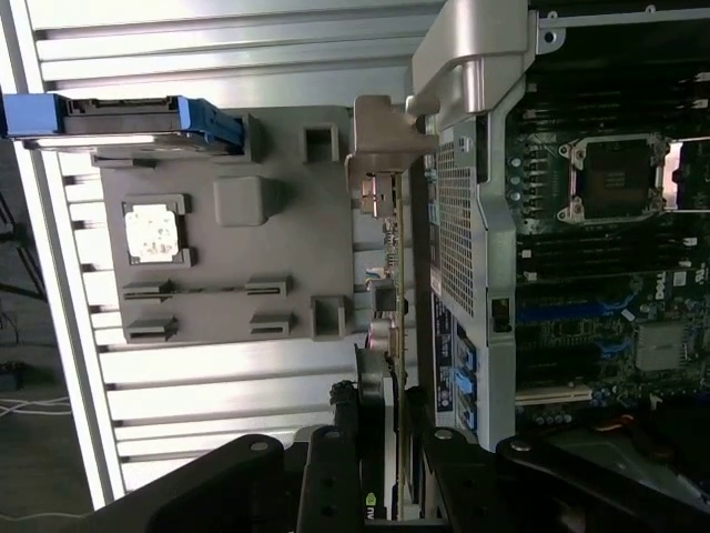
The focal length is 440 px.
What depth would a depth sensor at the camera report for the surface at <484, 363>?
Somewhere near 258 millimetres.

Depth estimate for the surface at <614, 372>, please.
About 419 millimetres from the camera.

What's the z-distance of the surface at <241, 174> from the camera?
Close to 385 millimetres.

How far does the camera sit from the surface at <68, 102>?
Close to 231 millimetres.

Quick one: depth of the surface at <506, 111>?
Depth: 239 millimetres.

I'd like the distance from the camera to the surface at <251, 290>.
Somewhere near 382 millimetres.

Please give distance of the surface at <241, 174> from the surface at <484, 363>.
That's roughly 259 millimetres.

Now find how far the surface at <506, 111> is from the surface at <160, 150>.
I get 214 millimetres.

